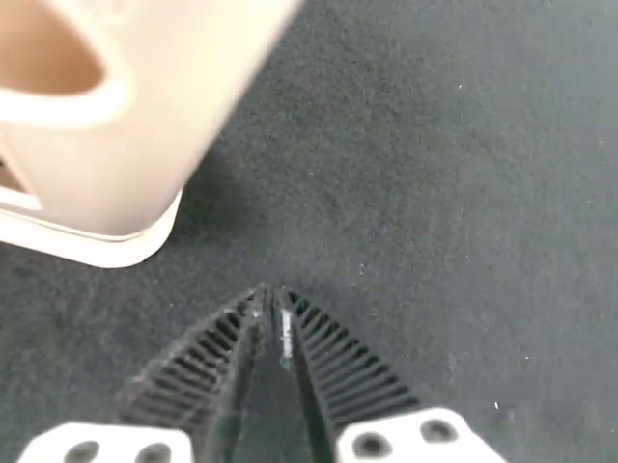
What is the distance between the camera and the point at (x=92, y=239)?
12.3 centimetres.

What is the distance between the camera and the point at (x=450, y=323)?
16.4 centimetres.

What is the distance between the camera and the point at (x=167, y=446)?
7.4 centimetres.

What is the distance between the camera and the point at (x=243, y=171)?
14.7 centimetres.

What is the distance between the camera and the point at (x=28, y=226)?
11.7 centimetres.

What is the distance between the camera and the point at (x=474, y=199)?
18.1 centimetres.

